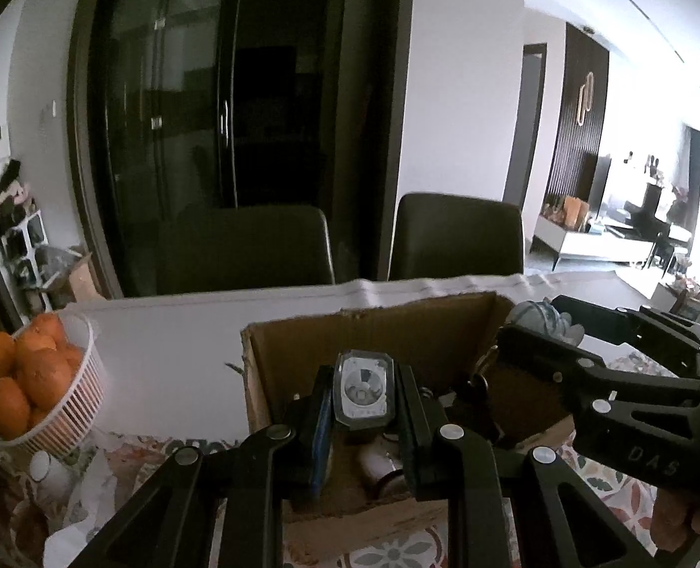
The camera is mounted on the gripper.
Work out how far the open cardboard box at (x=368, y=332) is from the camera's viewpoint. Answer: Roughly 24 centimetres.
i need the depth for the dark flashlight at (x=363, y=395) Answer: Around 10 centimetres.
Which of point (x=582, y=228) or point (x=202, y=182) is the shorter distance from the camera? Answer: Going with point (x=202, y=182).
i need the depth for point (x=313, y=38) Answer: Maybe 107 centimetres.
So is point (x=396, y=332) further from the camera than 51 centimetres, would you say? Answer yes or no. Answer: no
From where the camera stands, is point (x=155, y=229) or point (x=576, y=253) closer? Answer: I'd say point (x=155, y=229).
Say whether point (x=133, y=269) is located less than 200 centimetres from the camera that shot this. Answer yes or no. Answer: yes
